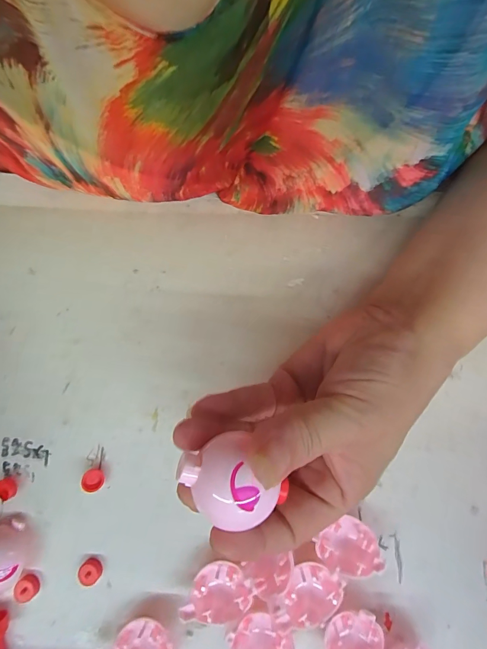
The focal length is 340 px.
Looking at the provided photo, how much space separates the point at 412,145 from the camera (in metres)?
0.17

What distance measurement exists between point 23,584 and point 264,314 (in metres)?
0.21

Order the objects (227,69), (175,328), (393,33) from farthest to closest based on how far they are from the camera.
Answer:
(175,328), (227,69), (393,33)

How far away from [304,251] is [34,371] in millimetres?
195

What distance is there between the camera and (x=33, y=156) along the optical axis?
7.96 inches

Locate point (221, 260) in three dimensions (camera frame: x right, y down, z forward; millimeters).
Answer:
(-15, -44, 230)

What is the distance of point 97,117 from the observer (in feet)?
0.60

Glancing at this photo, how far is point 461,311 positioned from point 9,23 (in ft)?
0.82

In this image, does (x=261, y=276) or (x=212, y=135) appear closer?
(x=212, y=135)

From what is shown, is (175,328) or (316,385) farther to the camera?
(175,328)

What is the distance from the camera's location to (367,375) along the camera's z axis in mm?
140

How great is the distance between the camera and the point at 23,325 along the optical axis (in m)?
0.22

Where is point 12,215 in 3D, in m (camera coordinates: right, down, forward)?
(-0.165, -0.078, 0.242)

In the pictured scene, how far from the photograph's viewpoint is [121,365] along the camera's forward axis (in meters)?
0.22

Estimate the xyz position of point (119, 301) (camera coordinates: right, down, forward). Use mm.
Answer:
(-83, -16, 226)

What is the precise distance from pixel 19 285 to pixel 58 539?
0.16 m

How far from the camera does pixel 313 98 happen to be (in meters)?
0.15

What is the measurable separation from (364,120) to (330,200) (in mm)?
48

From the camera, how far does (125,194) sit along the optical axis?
0.22 m

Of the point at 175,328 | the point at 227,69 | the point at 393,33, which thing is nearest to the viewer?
the point at 393,33

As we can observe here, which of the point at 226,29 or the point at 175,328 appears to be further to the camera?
the point at 175,328

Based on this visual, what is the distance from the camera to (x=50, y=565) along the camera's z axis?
0.19 meters

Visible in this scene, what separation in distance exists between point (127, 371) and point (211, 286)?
7.8 cm
